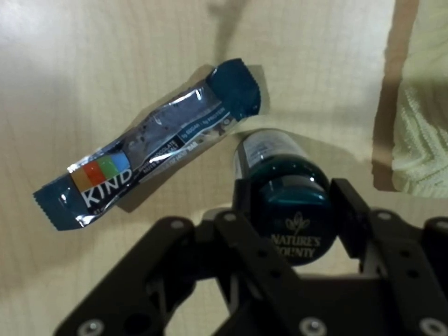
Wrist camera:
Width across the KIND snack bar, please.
3.6 cm.
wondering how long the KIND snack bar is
15.4 cm.
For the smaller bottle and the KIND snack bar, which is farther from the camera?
The KIND snack bar.
